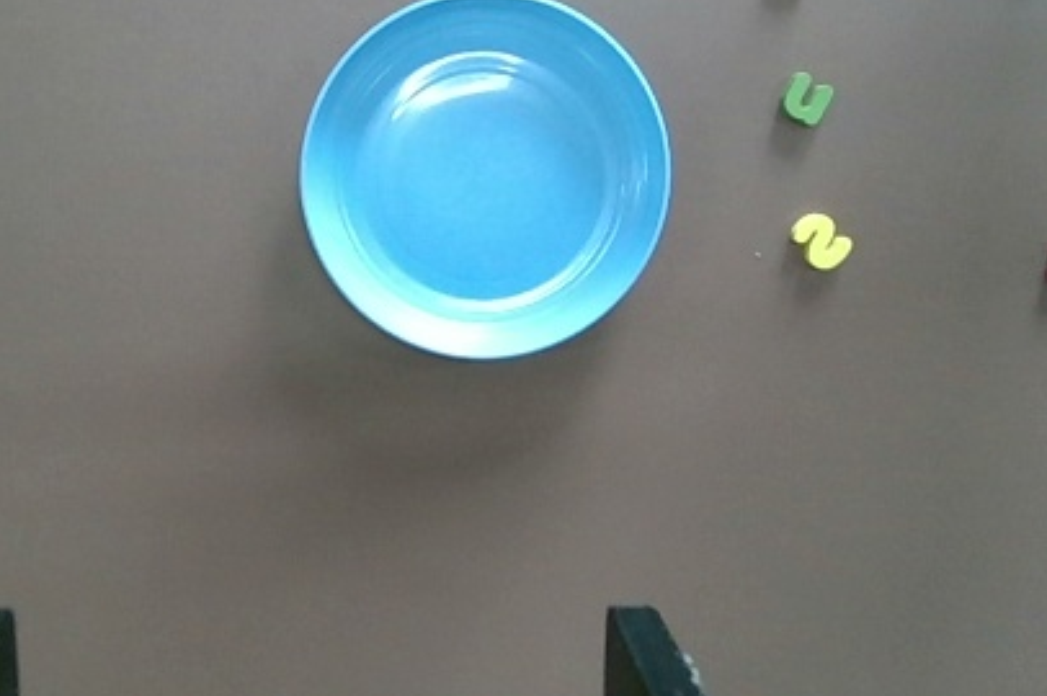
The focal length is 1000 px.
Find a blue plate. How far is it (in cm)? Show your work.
Pixel: (486, 163)
Endpoints: (354, 305), (615, 44)
Span in pixels = √((615 - 354)² + (305 - 44)²) = 369 px
Real span ≈ 19.5 cm
Depth = focal length × real span / span in pixels = 1000 × 19.5 / 369 = 52.8 cm
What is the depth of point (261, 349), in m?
0.567
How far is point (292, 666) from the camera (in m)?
0.587
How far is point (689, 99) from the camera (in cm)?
55.4
